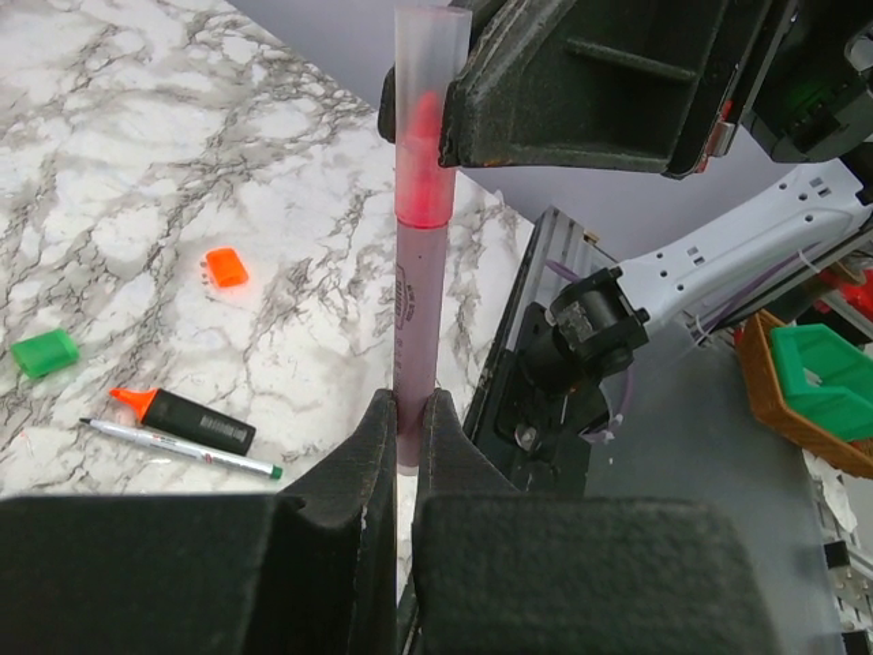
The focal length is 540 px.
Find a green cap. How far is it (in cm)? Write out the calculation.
Position in the image: (41, 355)
Edge pixels: (39, 336), (51, 372)
Span in the image = sqrt((51 - 39)^2 + (372 - 336)^2) = 38 px
True span ≈ 2.6 cm
Distance from the camera = focal length * true span / span in the image = 540 * 2.6 / 38 = 36.9 cm
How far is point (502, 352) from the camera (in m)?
0.58
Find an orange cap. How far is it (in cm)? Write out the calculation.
Position in the image: (225, 269)
Edge pixels: (209, 273), (240, 263)
Span in the image = sqrt((240 - 209)^2 + (273 - 263)^2) = 33 px
True span ≈ 2.7 cm
Distance from the camera = focal length * true span / span in the image = 540 * 2.7 / 33 = 44.2 cm
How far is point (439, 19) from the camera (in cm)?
9.2
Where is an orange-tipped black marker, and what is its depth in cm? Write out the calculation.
Position in the image: (161, 410)
Edge pixels: (109, 392), (251, 441)
Span in the image = sqrt((251 - 109)^2 + (441 - 392)^2) = 150 px
True span ≈ 10.0 cm
Distance from the camera = focal length * true span / span in the image = 540 * 10.0 / 150 = 36.0 cm
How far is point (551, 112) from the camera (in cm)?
11.9
